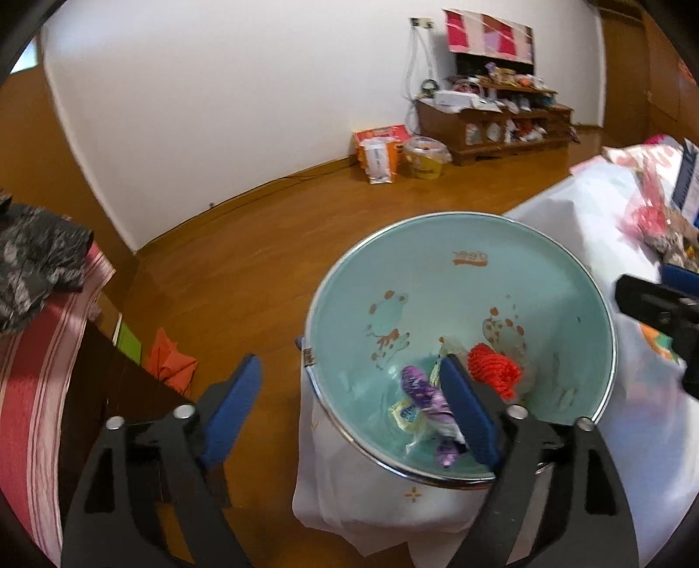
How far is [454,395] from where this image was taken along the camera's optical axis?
90 mm

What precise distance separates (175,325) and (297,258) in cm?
68.5

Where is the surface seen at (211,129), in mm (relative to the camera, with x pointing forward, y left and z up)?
(1342, 885, 1005)

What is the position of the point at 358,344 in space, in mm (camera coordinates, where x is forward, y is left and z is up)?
(258, -8, -55)

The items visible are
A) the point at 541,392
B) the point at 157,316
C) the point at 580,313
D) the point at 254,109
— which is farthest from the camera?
the point at 254,109

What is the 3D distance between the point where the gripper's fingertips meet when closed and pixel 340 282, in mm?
91

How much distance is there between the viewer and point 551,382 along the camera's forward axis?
0.186 metres

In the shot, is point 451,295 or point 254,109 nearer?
point 451,295

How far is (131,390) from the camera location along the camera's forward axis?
1.303 feet

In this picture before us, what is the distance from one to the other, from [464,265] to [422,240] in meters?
0.056

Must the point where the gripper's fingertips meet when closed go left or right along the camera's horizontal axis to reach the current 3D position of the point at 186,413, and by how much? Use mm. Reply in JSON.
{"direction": "left", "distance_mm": 52}

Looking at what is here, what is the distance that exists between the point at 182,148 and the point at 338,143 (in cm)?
107.5

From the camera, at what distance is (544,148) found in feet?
5.308

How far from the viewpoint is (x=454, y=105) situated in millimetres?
1273

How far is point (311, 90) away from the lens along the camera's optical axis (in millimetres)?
1371

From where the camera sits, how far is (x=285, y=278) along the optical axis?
3.792 feet

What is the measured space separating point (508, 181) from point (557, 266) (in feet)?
5.106

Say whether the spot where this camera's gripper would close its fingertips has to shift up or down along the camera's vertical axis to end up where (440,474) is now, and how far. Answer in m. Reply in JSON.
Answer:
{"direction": "down", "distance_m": 0.054}

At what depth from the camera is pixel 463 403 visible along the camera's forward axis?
8.3 cm

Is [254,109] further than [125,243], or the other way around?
[125,243]

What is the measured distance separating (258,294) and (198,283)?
42.7 centimetres

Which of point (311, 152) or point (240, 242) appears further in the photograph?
point (311, 152)

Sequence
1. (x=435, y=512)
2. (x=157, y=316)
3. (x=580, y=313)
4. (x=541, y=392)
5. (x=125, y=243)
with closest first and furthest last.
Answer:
(x=580, y=313), (x=541, y=392), (x=435, y=512), (x=157, y=316), (x=125, y=243)

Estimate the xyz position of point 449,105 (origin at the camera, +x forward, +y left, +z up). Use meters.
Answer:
(1.298, -0.610, 1.119)

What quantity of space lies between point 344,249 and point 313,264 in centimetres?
15.5

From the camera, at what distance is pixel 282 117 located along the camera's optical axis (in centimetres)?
144.8

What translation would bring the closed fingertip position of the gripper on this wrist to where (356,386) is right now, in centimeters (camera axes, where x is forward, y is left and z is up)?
(10.1, -0.6, -5.4)
